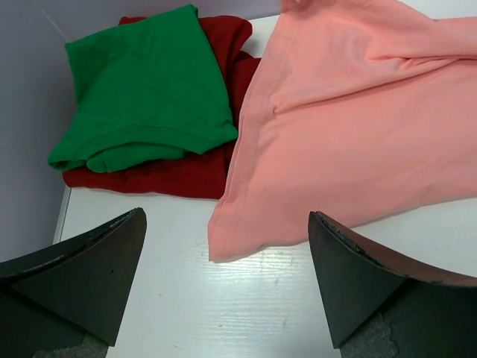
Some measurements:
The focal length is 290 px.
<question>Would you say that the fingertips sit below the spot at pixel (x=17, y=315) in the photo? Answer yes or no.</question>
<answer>No</answer>
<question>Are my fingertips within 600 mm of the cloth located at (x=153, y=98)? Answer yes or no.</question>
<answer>Yes</answer>
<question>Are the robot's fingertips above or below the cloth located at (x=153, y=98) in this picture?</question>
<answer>Below</answer>
